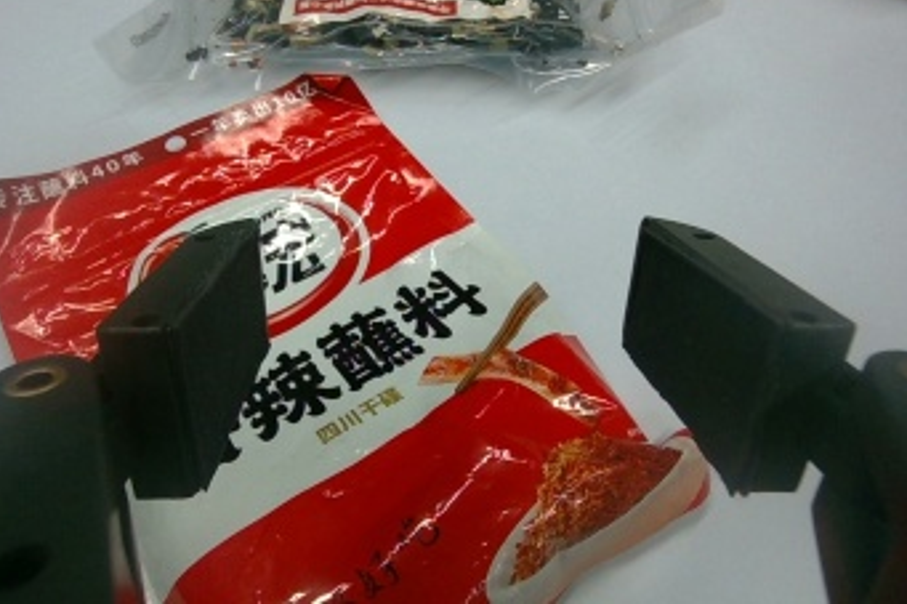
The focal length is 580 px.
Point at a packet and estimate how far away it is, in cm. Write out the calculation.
Position in the image: (538, 25)
Edge pixels: (115, 27), (687, 27)
Apparent span = 687 - 115 = 572 px
Physical span ≈ 26.2 cm
Depth = focal length · physical span / apparent span = 580 · 26.2 / 572 = 26.6 cm
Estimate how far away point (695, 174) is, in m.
0.233
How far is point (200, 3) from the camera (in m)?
0.282
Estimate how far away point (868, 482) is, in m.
0.062
